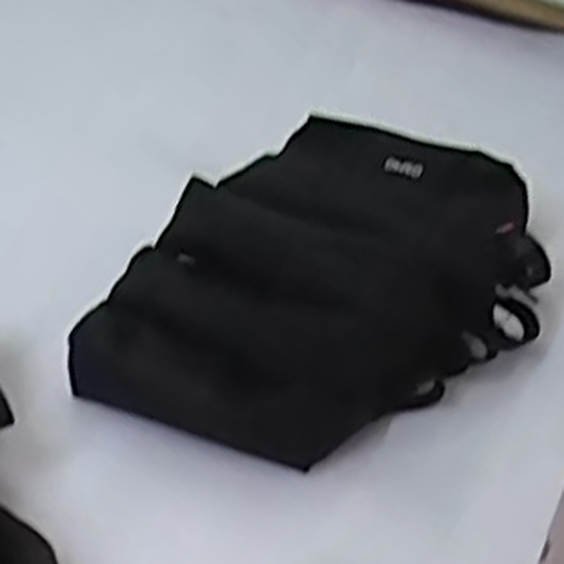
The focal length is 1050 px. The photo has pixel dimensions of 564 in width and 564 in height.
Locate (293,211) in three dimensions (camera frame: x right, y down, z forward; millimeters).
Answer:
(7, -41, 644)

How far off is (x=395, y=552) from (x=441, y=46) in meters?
0.518

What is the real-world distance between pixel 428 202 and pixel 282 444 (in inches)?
7.34

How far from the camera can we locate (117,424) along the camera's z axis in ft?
1.991

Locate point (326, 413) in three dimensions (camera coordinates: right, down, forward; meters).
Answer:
(0.025, 0.074, 0.582)

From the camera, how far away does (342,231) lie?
2.057 ft

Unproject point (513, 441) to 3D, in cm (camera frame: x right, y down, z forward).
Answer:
(13.7, 9.4, 61.3)

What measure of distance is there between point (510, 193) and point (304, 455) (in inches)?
10.00

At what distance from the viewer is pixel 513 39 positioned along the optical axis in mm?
946

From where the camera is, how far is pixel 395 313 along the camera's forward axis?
60.8 cm

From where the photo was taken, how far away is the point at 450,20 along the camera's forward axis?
3.139ft

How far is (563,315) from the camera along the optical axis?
0.679 m

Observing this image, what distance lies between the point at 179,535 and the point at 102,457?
0.070 meters

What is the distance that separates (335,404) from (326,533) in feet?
0.239

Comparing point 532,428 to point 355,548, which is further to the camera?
point 532,428

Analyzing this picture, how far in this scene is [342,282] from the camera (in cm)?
59.7

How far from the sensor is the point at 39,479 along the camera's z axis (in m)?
0.571

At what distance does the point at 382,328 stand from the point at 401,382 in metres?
0.034

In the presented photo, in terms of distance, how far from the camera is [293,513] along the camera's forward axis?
56.1cm
